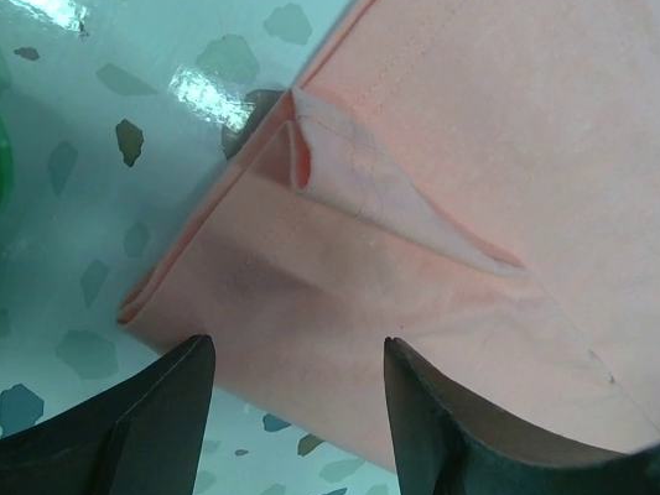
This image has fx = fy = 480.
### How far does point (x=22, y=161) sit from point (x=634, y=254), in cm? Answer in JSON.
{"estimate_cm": 26.1}

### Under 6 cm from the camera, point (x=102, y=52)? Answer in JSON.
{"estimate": false}

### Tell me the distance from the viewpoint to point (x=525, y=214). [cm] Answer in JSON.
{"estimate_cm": 20.3}

